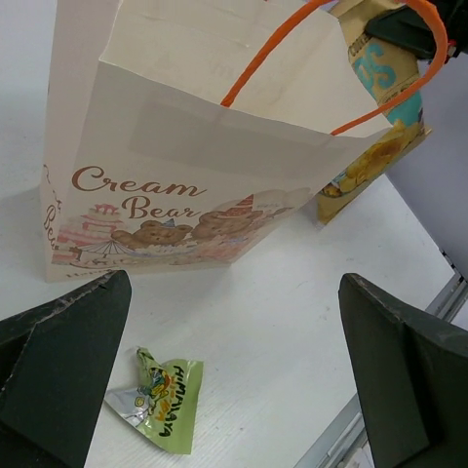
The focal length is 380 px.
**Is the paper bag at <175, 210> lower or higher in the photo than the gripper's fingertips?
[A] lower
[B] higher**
B

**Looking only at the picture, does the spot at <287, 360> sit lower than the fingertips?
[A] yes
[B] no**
A

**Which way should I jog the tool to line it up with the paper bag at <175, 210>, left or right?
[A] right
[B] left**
B

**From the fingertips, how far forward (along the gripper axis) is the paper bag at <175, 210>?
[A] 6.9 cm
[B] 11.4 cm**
B

